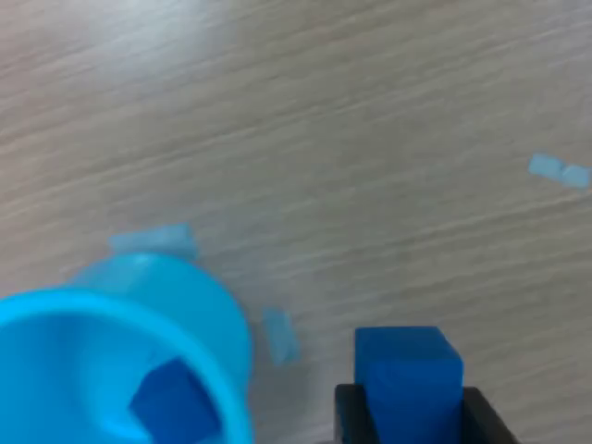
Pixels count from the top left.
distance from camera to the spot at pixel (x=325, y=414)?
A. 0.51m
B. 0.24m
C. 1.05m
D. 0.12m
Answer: B
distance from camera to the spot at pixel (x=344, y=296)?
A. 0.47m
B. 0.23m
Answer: B
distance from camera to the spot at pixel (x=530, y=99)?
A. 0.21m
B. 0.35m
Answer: A
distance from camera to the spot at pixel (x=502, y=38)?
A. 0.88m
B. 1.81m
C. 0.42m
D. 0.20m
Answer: D
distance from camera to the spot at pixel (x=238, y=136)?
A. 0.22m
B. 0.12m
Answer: A
